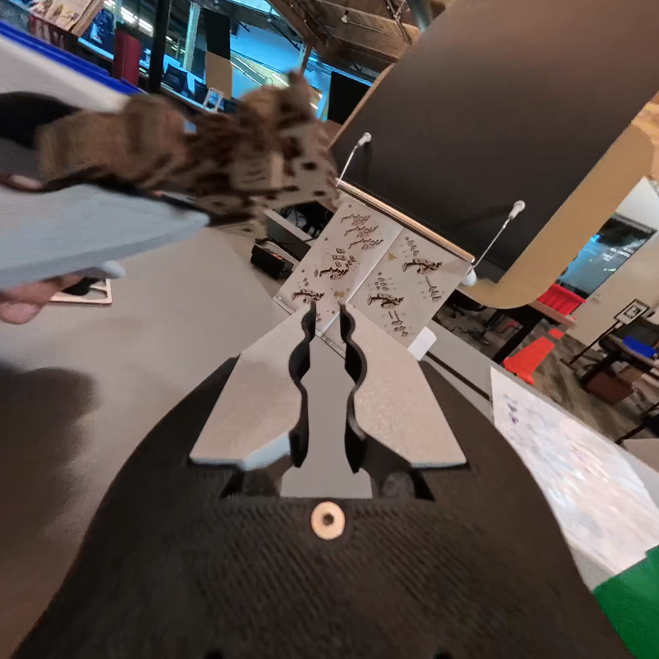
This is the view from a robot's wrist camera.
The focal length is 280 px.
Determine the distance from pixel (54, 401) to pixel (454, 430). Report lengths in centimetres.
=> I'd say 21.0 centimetres.
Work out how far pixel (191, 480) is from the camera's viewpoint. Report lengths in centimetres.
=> The depth is 6.0 centimetres.
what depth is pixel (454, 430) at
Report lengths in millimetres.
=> 71 millimetres.
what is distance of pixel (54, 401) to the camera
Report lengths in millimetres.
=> 159 millimetres.
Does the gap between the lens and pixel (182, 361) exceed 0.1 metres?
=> Yes.
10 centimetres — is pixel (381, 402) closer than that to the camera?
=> Yes.
